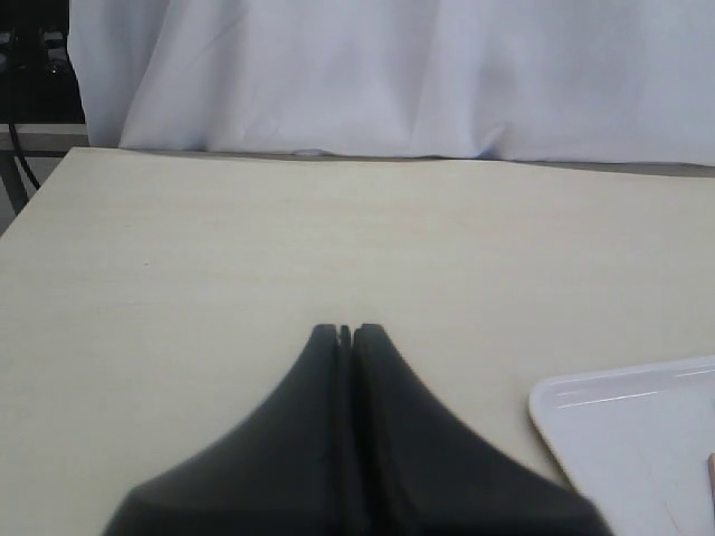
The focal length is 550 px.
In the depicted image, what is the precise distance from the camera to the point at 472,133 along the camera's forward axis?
0.686 metres

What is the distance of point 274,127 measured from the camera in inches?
25.48

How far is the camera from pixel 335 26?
59.4cm

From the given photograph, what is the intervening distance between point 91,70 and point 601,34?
22.48 inches

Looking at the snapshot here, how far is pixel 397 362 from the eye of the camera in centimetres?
9.7

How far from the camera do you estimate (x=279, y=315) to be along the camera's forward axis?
425 mm

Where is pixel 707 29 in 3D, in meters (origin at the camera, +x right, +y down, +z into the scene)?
(0.397, -0.241, 0.625)

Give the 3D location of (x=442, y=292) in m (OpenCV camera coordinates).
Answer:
(0.074, 0.042, 0.468)

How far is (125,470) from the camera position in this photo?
306 mm

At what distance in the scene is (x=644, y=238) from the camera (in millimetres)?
573

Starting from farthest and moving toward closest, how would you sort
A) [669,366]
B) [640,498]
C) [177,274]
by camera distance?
1. [177,274]
2. [669,366]
3. [640,498]

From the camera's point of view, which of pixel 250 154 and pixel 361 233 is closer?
pixel 361 233

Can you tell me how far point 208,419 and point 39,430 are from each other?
3.73 inches

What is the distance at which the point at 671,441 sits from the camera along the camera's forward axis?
1.156ft

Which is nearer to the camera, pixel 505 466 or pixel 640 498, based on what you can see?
pixel 505 466

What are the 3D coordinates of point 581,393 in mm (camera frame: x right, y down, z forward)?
(154, 103, 378)

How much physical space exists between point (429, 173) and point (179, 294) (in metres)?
0.349

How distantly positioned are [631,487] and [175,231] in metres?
0.410

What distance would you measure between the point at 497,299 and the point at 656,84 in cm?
38.0

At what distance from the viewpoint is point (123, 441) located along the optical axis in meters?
0.322

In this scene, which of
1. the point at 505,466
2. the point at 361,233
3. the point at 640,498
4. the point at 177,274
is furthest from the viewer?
the point at 361,233

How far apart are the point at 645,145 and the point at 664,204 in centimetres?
9.0

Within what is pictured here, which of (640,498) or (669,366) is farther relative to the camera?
(669,366)
